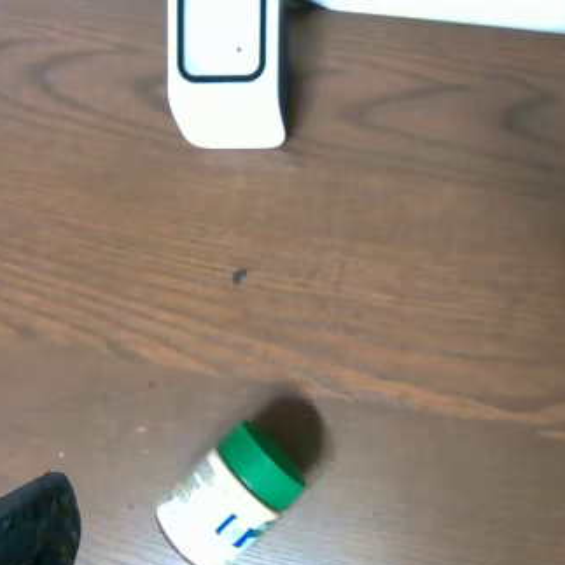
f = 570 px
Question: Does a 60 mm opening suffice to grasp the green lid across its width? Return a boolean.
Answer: True

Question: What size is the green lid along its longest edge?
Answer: 62 mm

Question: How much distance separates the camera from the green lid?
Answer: 377 mm

